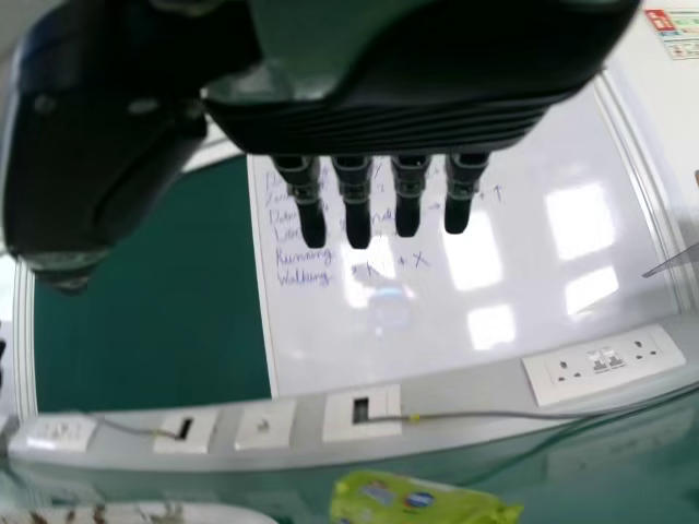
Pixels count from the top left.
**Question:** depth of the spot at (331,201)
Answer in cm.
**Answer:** 60.9 centimetres

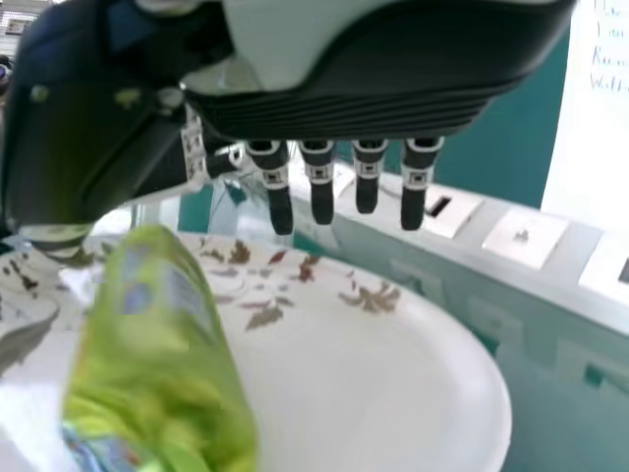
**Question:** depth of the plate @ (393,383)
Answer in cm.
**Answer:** 16.9 centimetres

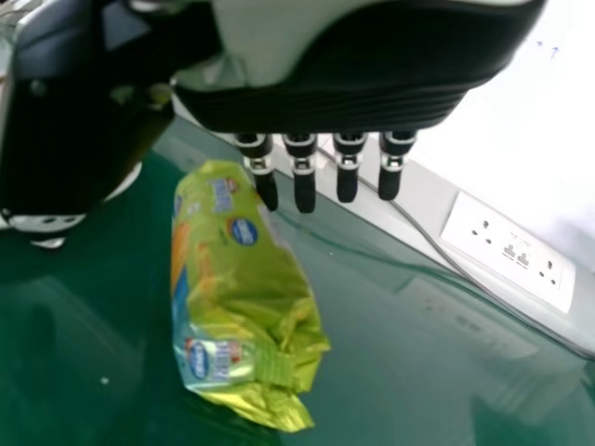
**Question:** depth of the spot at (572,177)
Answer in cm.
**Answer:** 42.2 centimetres

